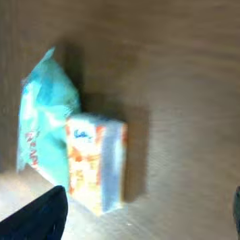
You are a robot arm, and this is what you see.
distance gripper fingertips→the orange pack at column 96, row 169?
=> around 8.2 cm
